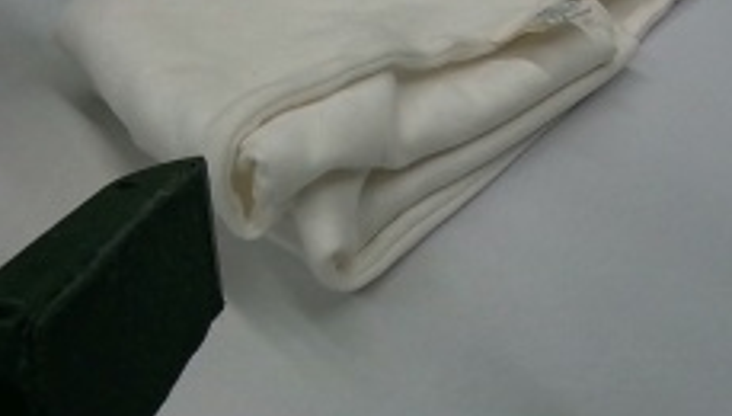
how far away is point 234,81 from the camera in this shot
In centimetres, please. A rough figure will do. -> About 18 centimetres.
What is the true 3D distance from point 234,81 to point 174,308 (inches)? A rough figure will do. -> About 4 inches.
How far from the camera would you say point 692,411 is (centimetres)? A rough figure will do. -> About 15 centimetres.
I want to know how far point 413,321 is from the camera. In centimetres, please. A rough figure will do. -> About 17 centimetres.
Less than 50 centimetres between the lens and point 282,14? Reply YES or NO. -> YES.
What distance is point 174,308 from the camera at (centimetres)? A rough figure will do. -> About 8 centimetres.
